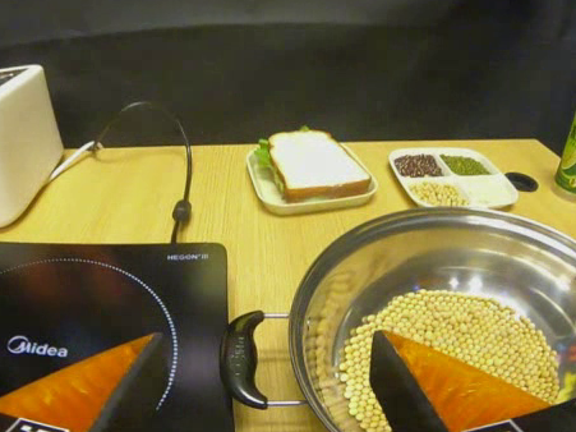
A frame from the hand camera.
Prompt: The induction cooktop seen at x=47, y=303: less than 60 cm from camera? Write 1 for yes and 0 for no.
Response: 1

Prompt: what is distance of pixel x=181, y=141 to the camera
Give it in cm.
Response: ~67.0 cm.

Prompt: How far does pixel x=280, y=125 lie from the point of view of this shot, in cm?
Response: ~69.8 cm.

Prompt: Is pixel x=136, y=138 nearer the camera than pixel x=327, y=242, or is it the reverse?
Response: Pixel x=327, y=242.

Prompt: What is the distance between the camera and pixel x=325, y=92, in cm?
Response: ~66.3 cm.

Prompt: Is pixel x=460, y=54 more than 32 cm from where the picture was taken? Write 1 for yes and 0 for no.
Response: 1

